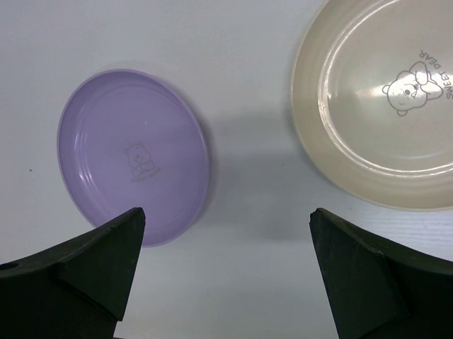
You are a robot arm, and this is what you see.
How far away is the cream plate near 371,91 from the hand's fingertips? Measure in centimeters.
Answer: The separation between the fingertips and the cream plate near 371,91 measures 17.5 centimeters.
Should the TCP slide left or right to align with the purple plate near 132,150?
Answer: With respect to the fingers, the purple plate near 132,150 is located on the left.
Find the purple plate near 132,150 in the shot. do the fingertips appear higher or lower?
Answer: The fingertips are lower in the shot.
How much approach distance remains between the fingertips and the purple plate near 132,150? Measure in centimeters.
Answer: Only counting the approach direction, the purple plate near 132,150 is forward of the fingertip plane by 15.3 centimeters.
